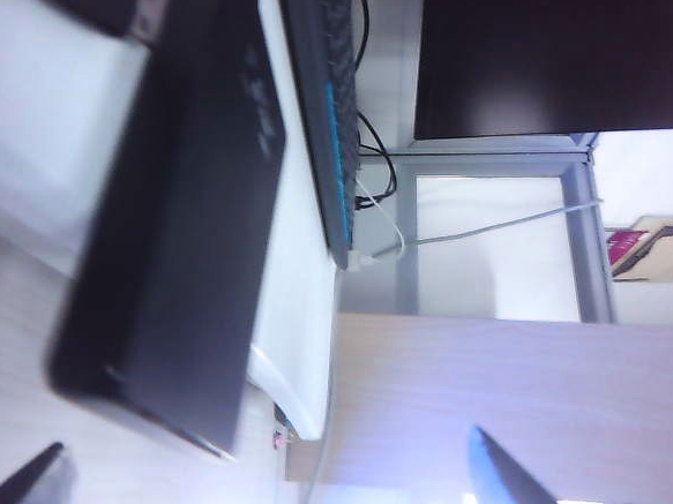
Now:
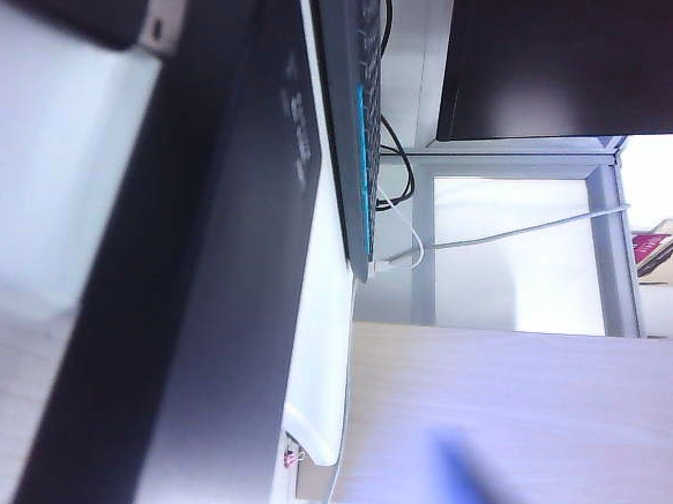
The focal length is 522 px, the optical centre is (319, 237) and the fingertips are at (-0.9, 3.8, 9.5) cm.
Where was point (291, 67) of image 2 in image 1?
[251, 56]
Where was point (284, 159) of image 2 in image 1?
[247, 133]
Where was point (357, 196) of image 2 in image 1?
[333, 185]
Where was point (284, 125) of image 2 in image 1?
[246, 103]
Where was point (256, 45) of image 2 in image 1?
[220, 35]
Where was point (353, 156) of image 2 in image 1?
[327, 146]
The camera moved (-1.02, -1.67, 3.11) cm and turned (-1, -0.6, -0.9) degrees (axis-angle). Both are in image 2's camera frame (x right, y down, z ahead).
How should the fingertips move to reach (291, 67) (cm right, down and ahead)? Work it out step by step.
Same point in image 1: (251, 56)
Lens distortion: small
Without the rotation = (251, 56) rotated by (1, 0.6, 0.9) degrees = (259, 45)
Shift in x = 259 - 291 = -32 px
Pixels from centre = 259 - 319 = -60 px
Depth = (focal length * move right - pixels from centre * move ahead) / shift = (522 * (-1.02) - (-60) * 3.11) / (-32) = (-532.44 - (-186.6)) / (-32) = -345.84 / (-32) = 10.8 cm
Right of the camera = (x - centre x) * depth / focal length = (291 - 319) * 10.8 / 522 = -0.6 cm
Down from the camera = (y - centre y) * depth / focal length = (67 - 237) * 10.8 / 522 = -3.5 cm
Offset = (right, down, depth) - fingertips = (-0.6, -3.5, 10.8) - (-0.9, 3.8, 9.5) = (0.3, -7.3, 1.3) cm
Would the fingertips close on that exact spot? no
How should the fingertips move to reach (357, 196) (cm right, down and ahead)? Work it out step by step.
Same point in image 1: (333, 185)
Lens distortion: small
Without the rotation = (333, 185) rotated by (1, 0.6, 0.9) degrees = (339, 176)
Shift in y = 176 - 196 = -20 px
Pixels from centre = 176 - 237 = -61 px
Depth = (focal length * move down - pixels from centre * move ahead) / shift = (522 * (-1.67) - (-61) * 3.11) / (-20) = (-871.74 - (-189.71)) / (-20) = -682.03 / (-20) = 34.1 cm
Right of the camera = (x - centre x) * depth / focal length = (357 - 319) * 34.1 / 522 = 2.5 cm
Down from the camera = (y - centre y) * depth / focal length = (196 - 237) * 34.1 / 522 = -2.7 cm
Offset = (right, down, depth) - fingertips = (2.5, -2.7, 34.1) - (-0.9, 3.8, 9.5) = (3.4, -6.5, 24.6) cm
Would the fingertips close on that exact spot? no
